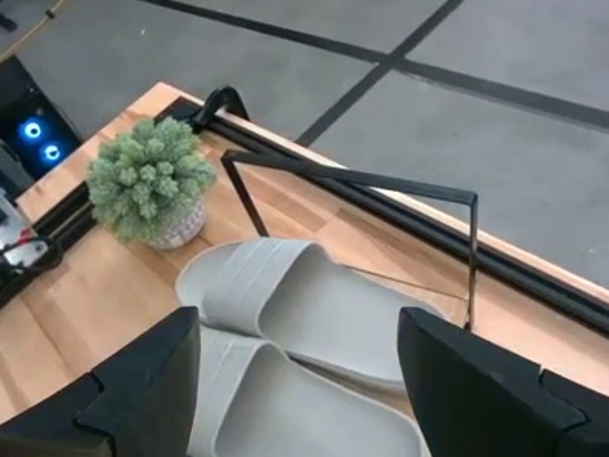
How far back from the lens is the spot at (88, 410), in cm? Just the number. 6
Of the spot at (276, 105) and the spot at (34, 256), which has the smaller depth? spot at (34, 256)
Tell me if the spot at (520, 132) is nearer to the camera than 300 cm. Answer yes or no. yes
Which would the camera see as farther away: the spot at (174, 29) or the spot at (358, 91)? spot at (174, 29)
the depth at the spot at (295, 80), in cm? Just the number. 231
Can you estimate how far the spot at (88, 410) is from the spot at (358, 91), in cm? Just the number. 217
